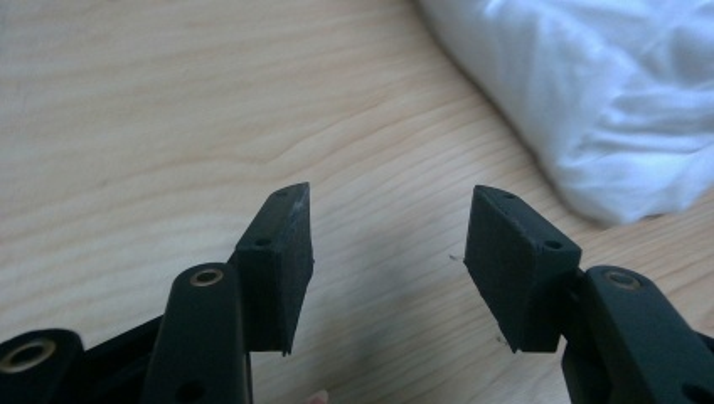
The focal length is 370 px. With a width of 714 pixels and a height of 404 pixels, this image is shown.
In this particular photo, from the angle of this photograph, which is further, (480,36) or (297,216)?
(480,36)

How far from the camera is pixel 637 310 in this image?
0.198ft

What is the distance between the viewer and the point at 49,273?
132mm

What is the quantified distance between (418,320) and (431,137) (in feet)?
0.265

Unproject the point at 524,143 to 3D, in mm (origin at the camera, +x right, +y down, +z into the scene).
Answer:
(75, -26, 164)

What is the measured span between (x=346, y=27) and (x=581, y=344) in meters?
0.188

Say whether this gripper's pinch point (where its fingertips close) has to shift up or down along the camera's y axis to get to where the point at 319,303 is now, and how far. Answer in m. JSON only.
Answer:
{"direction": "down", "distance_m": 0.028}

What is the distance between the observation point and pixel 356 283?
0.132 m

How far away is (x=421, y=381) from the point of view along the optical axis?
0.383ft

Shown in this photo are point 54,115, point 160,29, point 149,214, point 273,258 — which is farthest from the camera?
point 160,29

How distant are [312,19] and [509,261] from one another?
7.09 inches

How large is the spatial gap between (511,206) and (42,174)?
7.22 inches

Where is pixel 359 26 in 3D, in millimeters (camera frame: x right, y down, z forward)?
(1, -98, 203)

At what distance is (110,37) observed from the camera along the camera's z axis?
7.91 inches

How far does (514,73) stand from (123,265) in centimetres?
17.7

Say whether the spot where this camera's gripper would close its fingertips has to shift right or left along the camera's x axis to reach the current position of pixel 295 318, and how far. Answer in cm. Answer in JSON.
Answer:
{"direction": "left", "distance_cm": 2.4}

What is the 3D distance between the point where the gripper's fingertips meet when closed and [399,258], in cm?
2.7

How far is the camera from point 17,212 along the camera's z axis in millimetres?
144

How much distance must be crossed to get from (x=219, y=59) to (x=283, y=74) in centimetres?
3.7

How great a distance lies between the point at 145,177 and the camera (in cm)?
15.3

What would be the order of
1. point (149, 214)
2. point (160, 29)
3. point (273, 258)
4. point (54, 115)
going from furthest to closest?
point (160, 29) > point (54, 115) > point (149, 214) > point (273, 258)

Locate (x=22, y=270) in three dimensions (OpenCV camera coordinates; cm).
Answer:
(-12.2, 2.5, 13.2)

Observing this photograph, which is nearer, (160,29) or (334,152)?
(334,152)

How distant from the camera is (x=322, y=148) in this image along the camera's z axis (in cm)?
16.1

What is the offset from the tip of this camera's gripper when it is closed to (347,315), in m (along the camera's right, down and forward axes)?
(-0.013, 0.032, 0.013)

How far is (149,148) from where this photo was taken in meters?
0.161

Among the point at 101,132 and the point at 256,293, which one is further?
the point at 101,132
